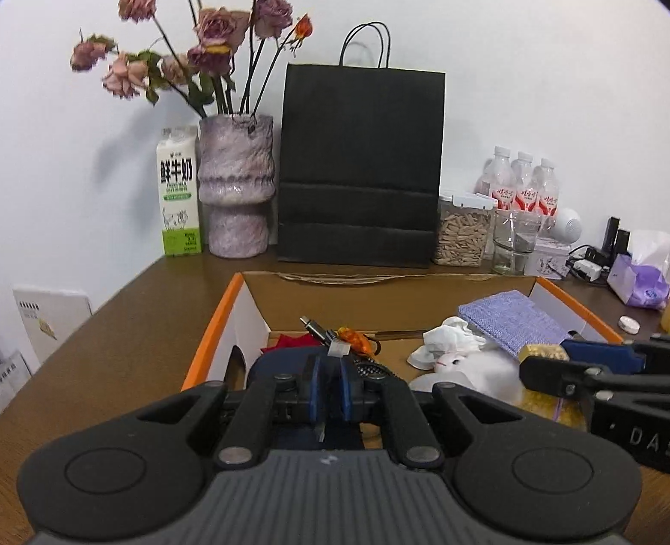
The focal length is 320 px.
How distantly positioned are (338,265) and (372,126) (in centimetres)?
23.1

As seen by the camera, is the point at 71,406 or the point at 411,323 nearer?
the point at 71,406

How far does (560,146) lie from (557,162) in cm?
3.8

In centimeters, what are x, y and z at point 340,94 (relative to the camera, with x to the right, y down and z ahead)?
(0.9, -27.8, 44.4)

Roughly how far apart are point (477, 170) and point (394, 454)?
0.64 metres

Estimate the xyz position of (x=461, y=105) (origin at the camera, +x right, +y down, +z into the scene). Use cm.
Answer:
(24.9, -33.0, 53.5)

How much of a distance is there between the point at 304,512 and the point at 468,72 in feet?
2.28

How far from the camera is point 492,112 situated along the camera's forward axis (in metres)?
0.54

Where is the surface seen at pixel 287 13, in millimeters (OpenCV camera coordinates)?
(-63, -360, 333)

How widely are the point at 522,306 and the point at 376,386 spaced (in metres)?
0.23

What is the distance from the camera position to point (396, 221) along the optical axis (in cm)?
50.7

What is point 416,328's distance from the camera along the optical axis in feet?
1.08

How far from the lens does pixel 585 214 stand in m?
0.61

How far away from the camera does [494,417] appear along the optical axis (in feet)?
0.24

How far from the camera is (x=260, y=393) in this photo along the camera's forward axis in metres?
0.09

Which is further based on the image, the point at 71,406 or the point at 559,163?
the point at 559,163

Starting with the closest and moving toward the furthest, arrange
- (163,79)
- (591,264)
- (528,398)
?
(528,398) → (163,79) → (591,264)

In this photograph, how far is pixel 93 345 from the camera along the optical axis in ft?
0.90

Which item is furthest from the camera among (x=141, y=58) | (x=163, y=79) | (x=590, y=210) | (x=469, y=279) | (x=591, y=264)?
(x=590, y=210)

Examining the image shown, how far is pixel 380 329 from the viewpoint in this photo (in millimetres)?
327

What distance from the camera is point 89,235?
627 millimetres

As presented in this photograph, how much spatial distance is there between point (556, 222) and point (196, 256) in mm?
738

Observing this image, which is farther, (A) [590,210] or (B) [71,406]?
(A) [590,210]
